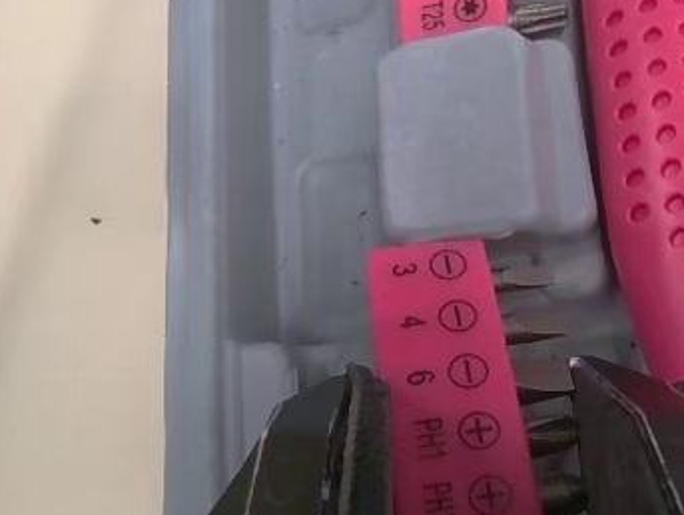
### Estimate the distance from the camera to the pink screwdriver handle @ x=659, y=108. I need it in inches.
About 4.0 inches.

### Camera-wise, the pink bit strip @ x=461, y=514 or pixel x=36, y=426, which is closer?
The closer one is the pink bit strip @ x=461, y=514.

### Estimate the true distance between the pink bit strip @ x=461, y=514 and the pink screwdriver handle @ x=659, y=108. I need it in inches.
roughly 2.3 inches

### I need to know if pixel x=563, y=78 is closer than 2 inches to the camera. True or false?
false

